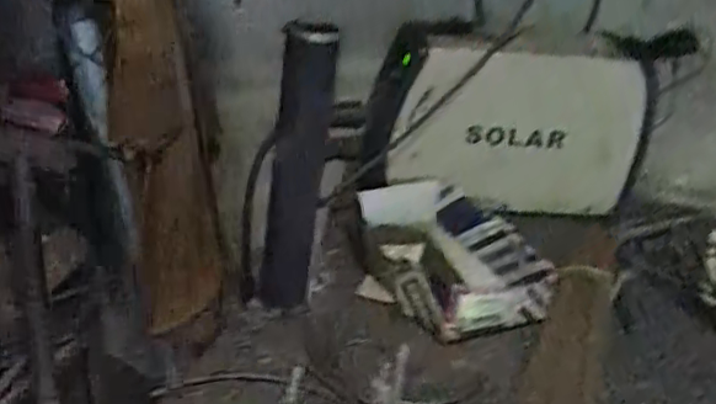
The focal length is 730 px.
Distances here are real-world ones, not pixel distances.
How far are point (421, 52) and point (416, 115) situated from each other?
7.6 centimetres

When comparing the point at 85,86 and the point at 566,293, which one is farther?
the point at 85,86

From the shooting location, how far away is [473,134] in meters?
0.925

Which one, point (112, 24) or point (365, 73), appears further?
point (365, 73)

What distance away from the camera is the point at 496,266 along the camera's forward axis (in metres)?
0.841

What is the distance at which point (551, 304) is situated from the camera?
78.7 centimetres

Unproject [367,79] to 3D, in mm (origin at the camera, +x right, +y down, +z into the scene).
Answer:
(15, -204, 1211)

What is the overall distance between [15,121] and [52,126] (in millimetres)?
89

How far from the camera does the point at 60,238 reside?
1.337 metres

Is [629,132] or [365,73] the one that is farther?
[365,73]

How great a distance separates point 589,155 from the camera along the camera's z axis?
3.158 feet

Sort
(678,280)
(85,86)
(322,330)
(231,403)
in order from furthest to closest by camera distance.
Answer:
(85,86) → (678,280) → (322,330) → (231,403)

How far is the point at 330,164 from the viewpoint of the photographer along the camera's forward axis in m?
1.032

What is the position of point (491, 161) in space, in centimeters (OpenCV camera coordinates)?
(17.3, -5.2, 95.1)

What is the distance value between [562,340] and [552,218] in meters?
0.294

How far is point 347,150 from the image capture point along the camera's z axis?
40.46 inches

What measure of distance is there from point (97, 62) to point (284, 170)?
13.93 inches

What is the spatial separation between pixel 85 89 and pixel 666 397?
0.911m

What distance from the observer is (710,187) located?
109.4 cm

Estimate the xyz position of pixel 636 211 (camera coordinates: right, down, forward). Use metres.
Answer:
(0.399, 0.013, 1.059)

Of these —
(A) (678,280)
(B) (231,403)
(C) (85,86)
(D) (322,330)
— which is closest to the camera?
(B) (231,403)

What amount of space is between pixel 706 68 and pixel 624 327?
1.387 ft

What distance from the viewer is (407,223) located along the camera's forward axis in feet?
3.083
